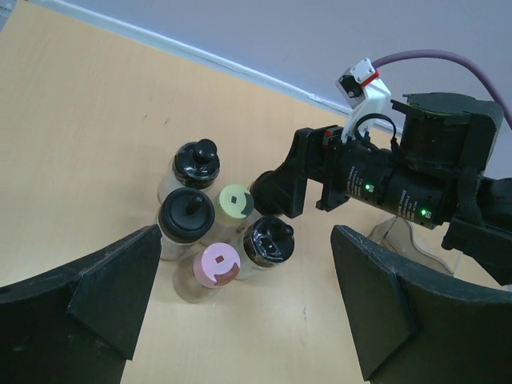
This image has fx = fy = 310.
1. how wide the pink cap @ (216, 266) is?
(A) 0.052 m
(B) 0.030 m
A
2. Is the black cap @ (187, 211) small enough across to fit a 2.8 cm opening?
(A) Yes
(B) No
B
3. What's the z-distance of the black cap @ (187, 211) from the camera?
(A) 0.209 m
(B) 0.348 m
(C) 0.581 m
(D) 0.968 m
B
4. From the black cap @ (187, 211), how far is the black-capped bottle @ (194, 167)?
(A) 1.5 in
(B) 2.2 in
B
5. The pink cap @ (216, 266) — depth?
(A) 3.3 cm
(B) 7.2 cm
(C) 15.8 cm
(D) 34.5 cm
D
